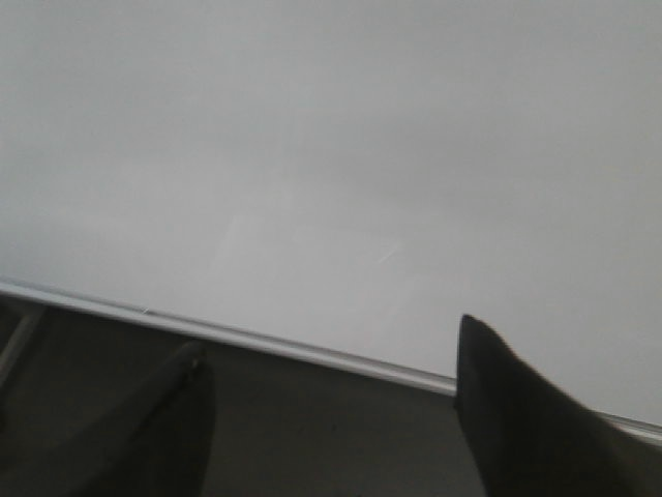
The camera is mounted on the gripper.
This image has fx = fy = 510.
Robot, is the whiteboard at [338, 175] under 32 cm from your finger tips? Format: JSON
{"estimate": true}
